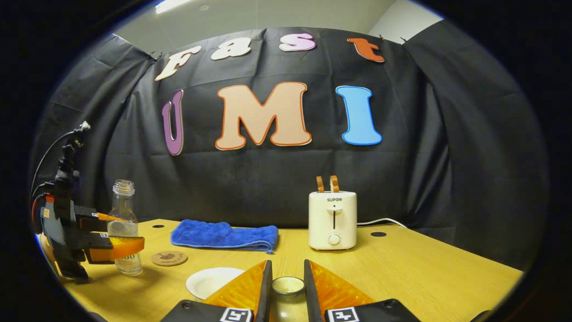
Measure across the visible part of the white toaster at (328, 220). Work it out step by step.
Real span ≈ 13.1 cm
Opposite edges: (308, 220), (356, 220)
Span in pixels = 356 - 308 = 48 px
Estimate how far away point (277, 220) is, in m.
0.72
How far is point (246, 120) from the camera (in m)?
0.65
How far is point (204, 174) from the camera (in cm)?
68.2
